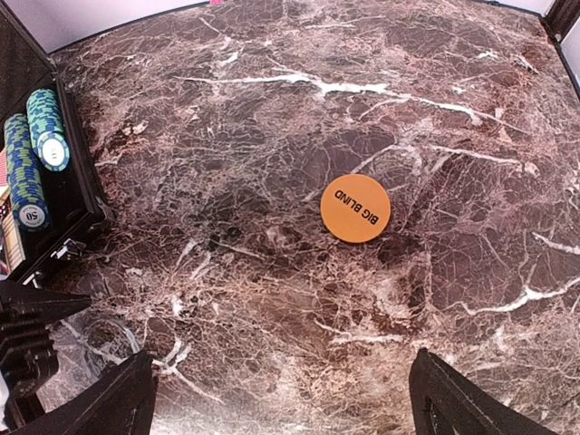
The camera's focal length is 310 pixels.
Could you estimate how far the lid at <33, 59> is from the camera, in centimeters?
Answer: 24.3 cm
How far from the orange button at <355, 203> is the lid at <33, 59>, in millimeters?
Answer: 377 mm
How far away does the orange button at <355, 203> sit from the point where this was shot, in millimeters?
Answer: 211 mm
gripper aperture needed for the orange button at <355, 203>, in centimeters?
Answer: 4.8 cm
